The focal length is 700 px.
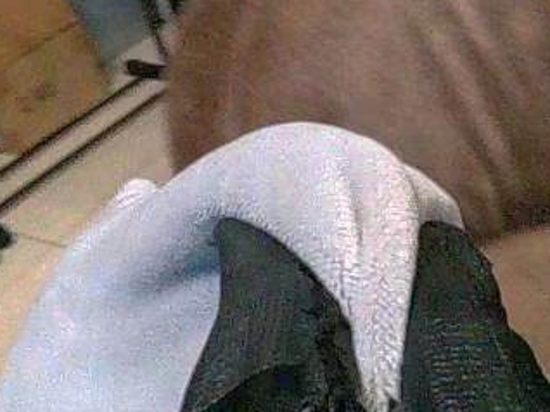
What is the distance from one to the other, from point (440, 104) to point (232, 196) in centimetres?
43.1

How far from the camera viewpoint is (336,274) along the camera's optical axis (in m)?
0.070

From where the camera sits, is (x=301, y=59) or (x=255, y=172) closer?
(x=255, y=172)

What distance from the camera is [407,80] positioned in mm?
489

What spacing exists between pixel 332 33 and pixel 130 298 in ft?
1.257

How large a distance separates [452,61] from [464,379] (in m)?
0.463

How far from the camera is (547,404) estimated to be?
61mm

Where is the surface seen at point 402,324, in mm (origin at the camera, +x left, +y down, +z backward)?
(-12, 11, -66)

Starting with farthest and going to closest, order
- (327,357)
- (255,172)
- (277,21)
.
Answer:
(277,21) > (255,172) > (327,357)

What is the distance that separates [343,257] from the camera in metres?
0.071

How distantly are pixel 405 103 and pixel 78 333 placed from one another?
0.402 meters

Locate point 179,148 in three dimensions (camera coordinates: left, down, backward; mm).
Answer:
(68, -42, -504)

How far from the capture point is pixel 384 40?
480 millimetres

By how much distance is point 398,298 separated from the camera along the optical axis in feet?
0.221

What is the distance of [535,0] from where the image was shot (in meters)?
0.488

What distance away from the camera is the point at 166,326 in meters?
0.110

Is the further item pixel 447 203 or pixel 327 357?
pixel 447 203

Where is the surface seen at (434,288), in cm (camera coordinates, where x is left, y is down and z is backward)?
(-1.6, 0.8, -7.0)

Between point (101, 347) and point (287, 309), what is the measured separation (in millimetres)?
62

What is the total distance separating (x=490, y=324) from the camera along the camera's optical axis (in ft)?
0.216

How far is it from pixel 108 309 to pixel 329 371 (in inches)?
2.66

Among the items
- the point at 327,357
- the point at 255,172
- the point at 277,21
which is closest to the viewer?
the point at 327,357
